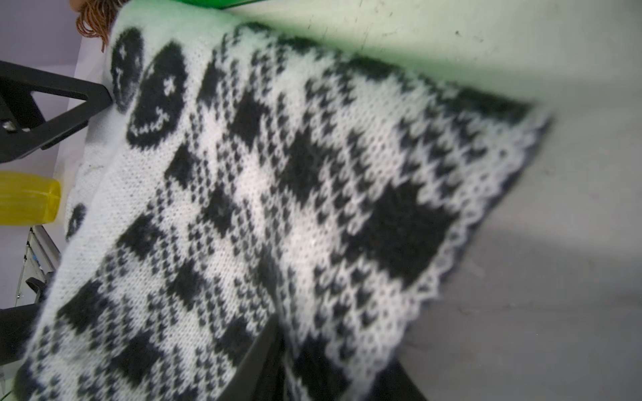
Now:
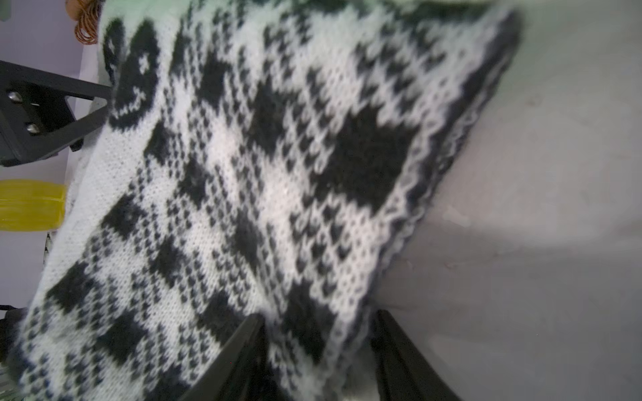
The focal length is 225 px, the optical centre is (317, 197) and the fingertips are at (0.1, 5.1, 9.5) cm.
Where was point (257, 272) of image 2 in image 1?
[280, 305]
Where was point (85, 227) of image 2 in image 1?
[99, 245]
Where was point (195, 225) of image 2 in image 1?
[218, 252]
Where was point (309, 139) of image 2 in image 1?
[345, 198]
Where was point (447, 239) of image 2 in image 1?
[463, 286]
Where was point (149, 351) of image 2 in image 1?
[165, 373]
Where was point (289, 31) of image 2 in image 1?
[331, 89]
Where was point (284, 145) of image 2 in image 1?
[318, 197]
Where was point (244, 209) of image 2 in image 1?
[268, 245]
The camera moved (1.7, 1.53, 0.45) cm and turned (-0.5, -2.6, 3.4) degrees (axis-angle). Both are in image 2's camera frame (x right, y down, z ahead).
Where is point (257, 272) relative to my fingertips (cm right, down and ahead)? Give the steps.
Match in image 1: (280, 305)
Lens distortion: small
Corrected for the turn = (280, 305) rotated by (0.5, 2.6, -3.4) degrees = (297, 304)
Shift in x = 297 - 257 = 40 px
Pixels from centre = 297 - 317 = -20 px
Depth = (focal length * move right - pixels from centre * move ahead) / shift = (225 * 1.7 - (-20) * 0.45) / 40 = (382.5 - (-9)) / 40 = 391.5 / 40 = 9.8 cm
Right of the camera ~ -2.6 cm
Down from the camera ~ 3.0 cm
Offset = (right, down, depth) - fingertips = (-2.6, 3.0, 9.8) - (0.1, 5.1, 9.5) = (-2.7, -2.1, 0.3) cm
Is that point where the fingertips would close? maybe
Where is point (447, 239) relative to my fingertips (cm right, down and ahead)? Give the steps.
Match in image 1: (463, 286)
Lens distortion: small
Corrected for the turn = (463, 286) rotated by (0.5, 2.6, -3.4) degrees = (483, 277)
Shift in y = 277 - 239 = 38 px
Pixels from centre = 277 - 197 = 80 px
Depth = (focal length * move down - pixels from centre * move ahead) / shift = (225 * 1.53 - 80 * 0.45) / 38 = (344.25 - 36) / 38 = 308.25 / 38 = 8.1 cm
Right of the camera = (x - centre x) * depth / focal length = (447 - 317) * 8.1 / 225 = 4.7 cm
Down from the camera = (y - centre y) * depth / focal length = (239 - 197) * 8.1 / 225 = 1.5 cm
Offset = (right, down, depth) - fingertips = (4.7, 1.5, 8.1) - (0.1, 5.1, 9.5) = (4.6, -3.6, -1.4) cm
Is that point where the fingertips would close? no
